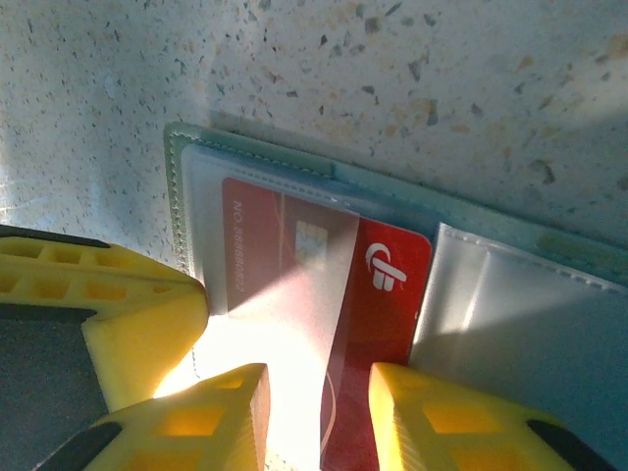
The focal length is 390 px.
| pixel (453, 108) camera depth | 0.069m. |
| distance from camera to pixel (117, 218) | 0.171m. |
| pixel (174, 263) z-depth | 0.151m. |
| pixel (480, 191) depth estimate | 0.071m. |
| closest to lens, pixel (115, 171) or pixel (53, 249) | Pixel (53, 249). |
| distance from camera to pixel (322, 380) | 0.105m. |
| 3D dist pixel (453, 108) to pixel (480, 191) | 0.016m. |
